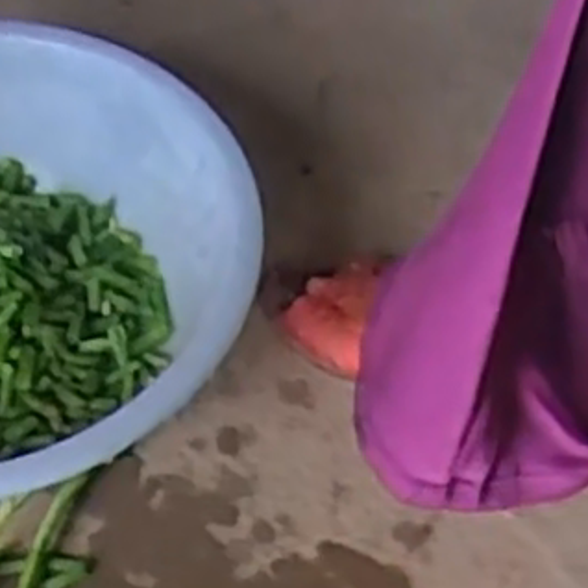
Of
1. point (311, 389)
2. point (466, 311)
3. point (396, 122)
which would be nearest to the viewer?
point (466, 311)

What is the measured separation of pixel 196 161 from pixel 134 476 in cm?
19.1

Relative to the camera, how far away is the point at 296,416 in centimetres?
76.9

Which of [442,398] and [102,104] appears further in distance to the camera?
[102,104]

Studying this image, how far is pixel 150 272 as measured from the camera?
32.14 inches

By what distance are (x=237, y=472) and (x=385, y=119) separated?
31.9 centimetres

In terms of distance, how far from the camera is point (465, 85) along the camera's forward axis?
3.152 feet

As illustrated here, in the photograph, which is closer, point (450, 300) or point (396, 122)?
point (450, 300)

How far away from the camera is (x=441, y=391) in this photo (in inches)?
21.83

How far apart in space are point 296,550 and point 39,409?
6.69 inches

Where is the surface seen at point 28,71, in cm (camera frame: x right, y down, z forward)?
(-17.1, -14.4, 82.4)

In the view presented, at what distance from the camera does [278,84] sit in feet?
3.131

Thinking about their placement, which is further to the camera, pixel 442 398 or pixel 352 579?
pixel 352 579

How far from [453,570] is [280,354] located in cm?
17.4

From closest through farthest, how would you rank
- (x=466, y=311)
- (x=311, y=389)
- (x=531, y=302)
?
(x=466, y=311) → (x=531, y=302) → (x=311, y=389)

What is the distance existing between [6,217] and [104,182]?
0.241ft

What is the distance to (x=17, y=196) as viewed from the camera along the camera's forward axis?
84.2 centimetres

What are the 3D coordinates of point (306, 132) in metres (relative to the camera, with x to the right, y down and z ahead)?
(0.008, -0.115, 0.926)

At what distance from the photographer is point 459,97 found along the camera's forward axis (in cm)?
94.9

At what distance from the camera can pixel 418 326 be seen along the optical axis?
554 millimetres

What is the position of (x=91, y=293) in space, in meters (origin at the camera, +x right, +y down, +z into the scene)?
(-0.128, -0.001, 0.804)

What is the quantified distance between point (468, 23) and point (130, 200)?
0.301 m

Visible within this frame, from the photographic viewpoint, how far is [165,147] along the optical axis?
79.6 centimetres
